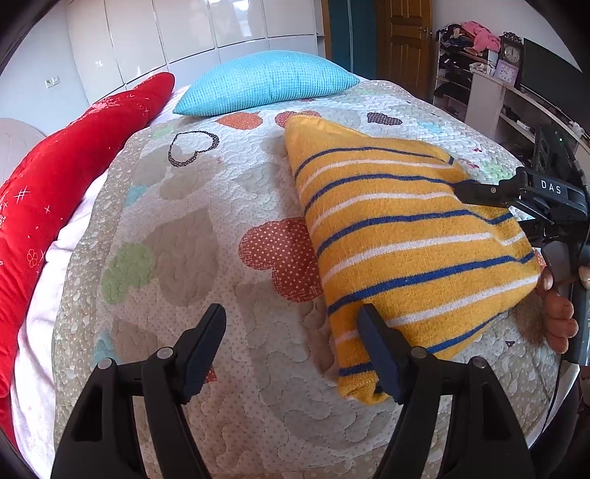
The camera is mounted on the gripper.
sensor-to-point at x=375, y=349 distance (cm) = 8.4
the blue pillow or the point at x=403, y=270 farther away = blue pillow
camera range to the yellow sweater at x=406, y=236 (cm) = 12.7
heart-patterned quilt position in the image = x=184, y=240
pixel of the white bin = not found
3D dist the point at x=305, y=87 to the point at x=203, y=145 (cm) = 27.4
